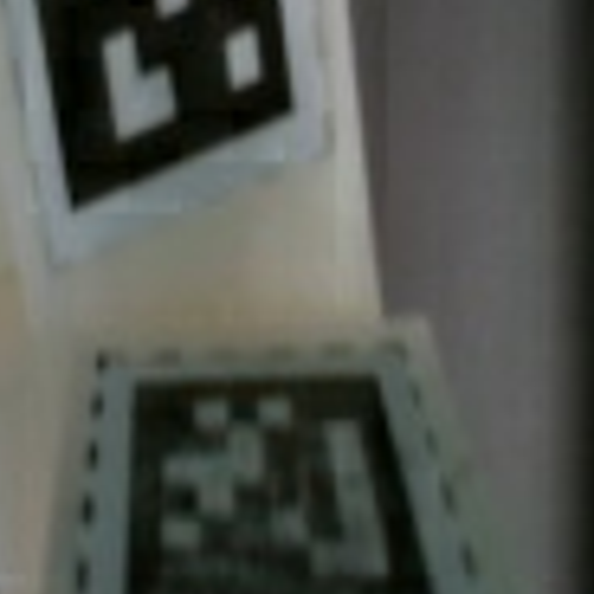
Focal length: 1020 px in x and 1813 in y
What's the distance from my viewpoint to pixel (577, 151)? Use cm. about 20.5 centimetres
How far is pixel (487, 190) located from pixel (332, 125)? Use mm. about 115 millimetres
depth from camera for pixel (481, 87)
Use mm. about 199 millimetres
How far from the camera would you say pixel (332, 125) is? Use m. about 0.094 metres
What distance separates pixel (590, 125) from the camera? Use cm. about 20.4 centimetres
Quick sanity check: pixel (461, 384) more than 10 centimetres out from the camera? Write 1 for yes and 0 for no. 1
